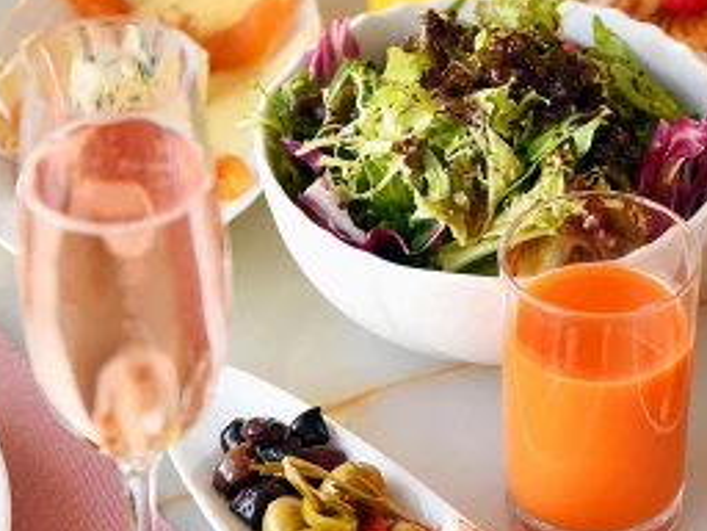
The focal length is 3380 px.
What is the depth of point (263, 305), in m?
1.151
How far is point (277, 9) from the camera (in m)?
1.267
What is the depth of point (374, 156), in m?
1.100
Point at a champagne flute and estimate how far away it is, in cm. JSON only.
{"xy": [133, 407], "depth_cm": 91.7}
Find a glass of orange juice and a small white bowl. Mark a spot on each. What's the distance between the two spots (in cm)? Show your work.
Glass of orange juice: at (597, 374), depth ~ 101.2 cm
Small white bowl: at (473, 294), depth ~ 107.0 cm
Gap across the image ~ 4.4 cm
Depth gap = 107.0 - 101.2 = 5.8 cm
Straight-line distance = sqrt(gap across the image**2 + depth gap**2) = sqrt(4.4**2 + 5.8**2) = 7.3 cm
